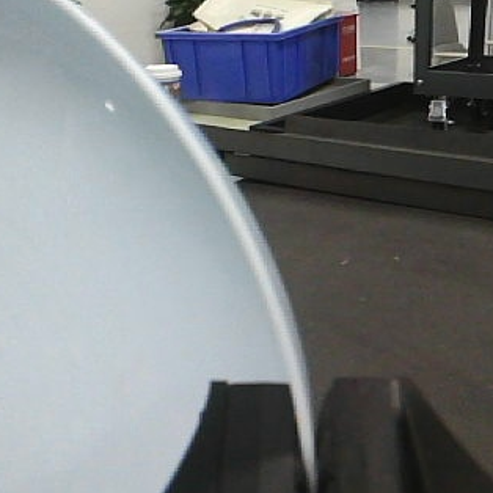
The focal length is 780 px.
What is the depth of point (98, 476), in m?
0.15
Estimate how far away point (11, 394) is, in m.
0.15
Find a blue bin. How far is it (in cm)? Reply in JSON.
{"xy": [231, 66], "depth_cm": 175.3}
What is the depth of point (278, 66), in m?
1.73
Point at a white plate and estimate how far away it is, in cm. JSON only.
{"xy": [40, 269], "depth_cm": 14.9}
